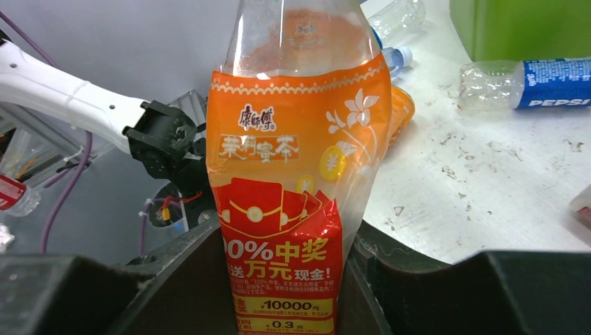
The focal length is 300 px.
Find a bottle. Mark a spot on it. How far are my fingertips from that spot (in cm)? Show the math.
Where the fingertips would meet: at (287, 204), depth ≈ 14.9 cm
Bottle: at (501, 84), depth ≈ 36.3 cm
Ahead = object depth - fingertip depth = 36.3 - 14.9 = 21.4 cm
Right of the fingertips ≈ 25.6 cm
Down from the fingertips ≈ -11.9 cm
Distance = √(ahead² + right² + down²) = √(21.4² + 25.6² + (-11.9)²) = 35.4 cm
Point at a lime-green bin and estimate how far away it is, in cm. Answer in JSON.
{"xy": [509, 29], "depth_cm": 37.6}
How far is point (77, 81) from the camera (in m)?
0.391
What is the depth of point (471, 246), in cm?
31.3
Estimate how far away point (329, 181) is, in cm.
8.3
